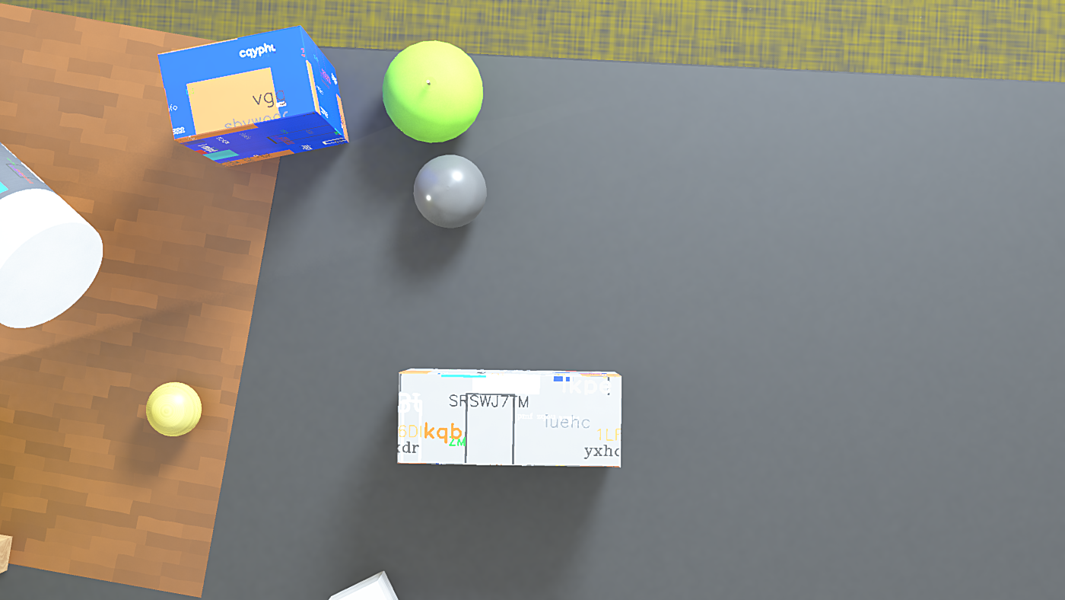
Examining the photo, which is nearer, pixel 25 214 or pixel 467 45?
pixel 25 214

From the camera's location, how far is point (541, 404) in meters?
1.017

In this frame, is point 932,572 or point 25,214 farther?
point 932,572

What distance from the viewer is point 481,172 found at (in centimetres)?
111.7

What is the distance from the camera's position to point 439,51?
1056 millimetres

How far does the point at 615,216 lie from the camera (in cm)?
111.6

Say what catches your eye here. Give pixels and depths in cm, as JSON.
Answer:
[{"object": "ball", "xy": [449, 191], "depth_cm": 106.0}]

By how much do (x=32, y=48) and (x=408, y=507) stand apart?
48.3cm

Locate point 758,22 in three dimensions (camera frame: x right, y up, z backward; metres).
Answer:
(0.308, 0.378, -1.875)

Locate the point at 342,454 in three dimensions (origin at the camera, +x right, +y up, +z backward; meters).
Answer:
(-0.154, -0.125, -1.113)

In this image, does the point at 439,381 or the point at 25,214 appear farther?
the point at 439,381

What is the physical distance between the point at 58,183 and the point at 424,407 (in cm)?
36.6

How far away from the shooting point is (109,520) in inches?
43.81

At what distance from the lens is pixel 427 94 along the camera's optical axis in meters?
1.046

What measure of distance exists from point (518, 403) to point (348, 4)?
39.97 inches

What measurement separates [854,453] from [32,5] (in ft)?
4.353

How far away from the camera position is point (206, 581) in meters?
1.112

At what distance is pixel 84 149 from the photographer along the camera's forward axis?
3.671 feet
